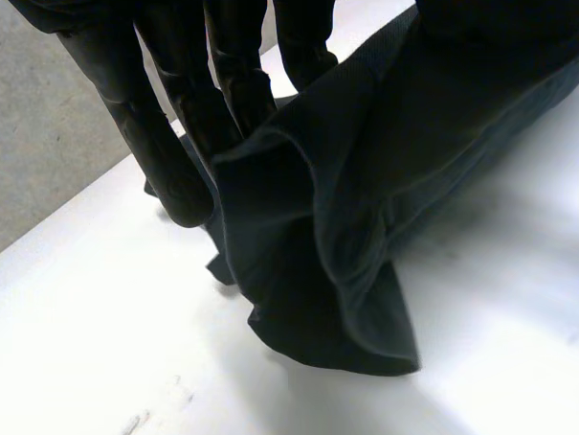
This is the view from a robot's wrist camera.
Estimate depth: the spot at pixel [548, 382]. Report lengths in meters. around 0.213 meters
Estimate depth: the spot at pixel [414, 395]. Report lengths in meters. around 0.238 meters
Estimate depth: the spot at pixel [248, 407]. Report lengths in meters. around 0.286 meters
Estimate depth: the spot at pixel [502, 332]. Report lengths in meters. around 0.239 meters
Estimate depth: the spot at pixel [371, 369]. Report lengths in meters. around 0.251 meters
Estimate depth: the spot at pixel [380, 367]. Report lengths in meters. around 0.249 meters
